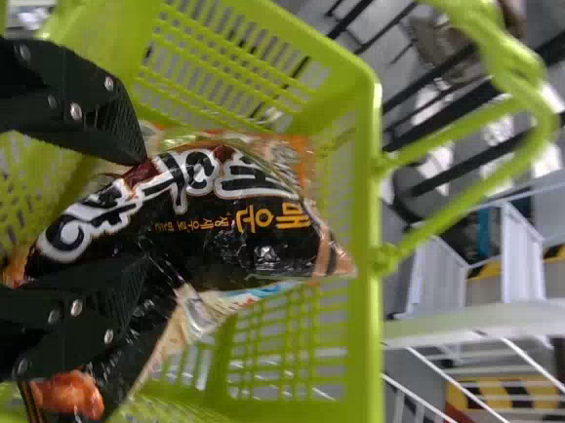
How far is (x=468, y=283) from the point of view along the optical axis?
78.47 inches

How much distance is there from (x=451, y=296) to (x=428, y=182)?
59.0 cm

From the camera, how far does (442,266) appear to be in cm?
191.5

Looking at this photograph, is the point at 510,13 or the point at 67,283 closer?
the point at 67,283

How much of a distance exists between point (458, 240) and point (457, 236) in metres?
0.030

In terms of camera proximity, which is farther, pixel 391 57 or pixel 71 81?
pixel 391 57

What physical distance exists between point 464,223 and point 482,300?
64.6 centimetres

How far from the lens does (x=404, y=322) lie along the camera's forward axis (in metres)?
0.271

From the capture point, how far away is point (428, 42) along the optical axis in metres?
1.988

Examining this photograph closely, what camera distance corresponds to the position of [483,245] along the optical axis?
2.074 metres

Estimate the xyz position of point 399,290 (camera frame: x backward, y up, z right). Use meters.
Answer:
(-1.787, -0.370, 0.543)

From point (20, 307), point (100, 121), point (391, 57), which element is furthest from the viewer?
point (391, 57)

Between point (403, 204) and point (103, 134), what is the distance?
1.988 metres

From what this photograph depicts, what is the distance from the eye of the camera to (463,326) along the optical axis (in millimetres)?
234

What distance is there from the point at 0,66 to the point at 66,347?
0.087m

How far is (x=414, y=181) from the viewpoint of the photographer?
212.5 centimetres

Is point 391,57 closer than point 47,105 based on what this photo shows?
No

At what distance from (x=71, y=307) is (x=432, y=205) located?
219.8cm

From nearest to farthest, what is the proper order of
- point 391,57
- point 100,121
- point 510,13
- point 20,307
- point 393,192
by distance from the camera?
point 20,307 → point 100,121 → point 510,13 → point 393,192 → point 391,57

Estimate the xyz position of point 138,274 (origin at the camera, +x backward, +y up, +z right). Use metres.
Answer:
(-0.160, -0.026, -0.060)

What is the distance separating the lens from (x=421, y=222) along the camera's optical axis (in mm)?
2028

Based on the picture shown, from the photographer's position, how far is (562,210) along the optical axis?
1.807m

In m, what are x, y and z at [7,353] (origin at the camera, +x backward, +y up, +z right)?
(-0.113, -0.042, -0.081)
